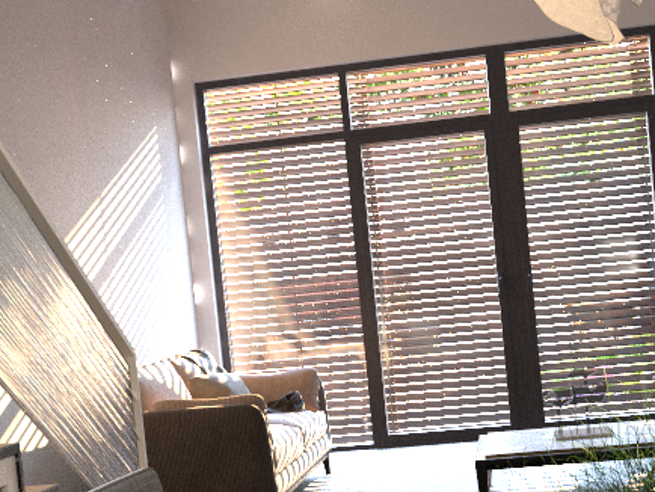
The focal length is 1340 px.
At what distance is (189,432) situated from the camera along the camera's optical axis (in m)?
6.76

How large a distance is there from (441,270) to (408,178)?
0.74m

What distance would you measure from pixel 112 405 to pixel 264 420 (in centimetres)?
214

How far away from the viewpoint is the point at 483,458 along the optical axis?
6763 mm

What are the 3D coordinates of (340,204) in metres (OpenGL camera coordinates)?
(0.10, 0.31, -10.26)

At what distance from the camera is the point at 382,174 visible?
10228mm

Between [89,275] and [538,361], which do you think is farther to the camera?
[538,361]

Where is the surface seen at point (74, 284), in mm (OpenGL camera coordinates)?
(-841, -129, -4435)

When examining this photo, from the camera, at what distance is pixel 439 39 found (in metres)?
10.0

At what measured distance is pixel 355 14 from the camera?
33.2 ft

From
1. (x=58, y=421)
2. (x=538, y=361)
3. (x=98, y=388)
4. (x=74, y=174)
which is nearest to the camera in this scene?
(x=58, y=421)

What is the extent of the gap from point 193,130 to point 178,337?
1.67 meters

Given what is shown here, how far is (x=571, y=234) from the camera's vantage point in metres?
10.0

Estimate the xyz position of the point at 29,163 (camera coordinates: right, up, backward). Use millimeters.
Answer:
(-1534, 420, -6913)

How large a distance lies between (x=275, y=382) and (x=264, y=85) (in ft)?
8.75

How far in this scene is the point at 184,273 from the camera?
998 cm

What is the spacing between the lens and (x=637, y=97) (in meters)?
9.92

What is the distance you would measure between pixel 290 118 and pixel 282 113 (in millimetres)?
69

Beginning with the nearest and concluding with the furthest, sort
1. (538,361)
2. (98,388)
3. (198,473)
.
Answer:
(98,388) → (198,473) → (538,361)

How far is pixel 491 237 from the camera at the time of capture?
10106mm

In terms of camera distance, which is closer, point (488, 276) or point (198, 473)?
point (198, 473)

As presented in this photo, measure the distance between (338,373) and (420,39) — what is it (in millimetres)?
2562

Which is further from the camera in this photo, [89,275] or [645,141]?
[645,141]
